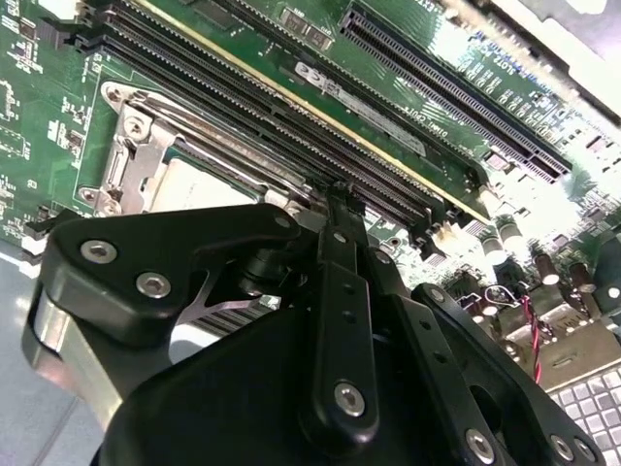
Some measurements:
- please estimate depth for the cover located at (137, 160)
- 15.1 centimeters
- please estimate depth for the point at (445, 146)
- 13.5 centimeters
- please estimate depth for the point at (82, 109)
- 14.7 centimeters
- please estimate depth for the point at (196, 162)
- 15.1 centimeters
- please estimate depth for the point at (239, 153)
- 14.9 centimeters
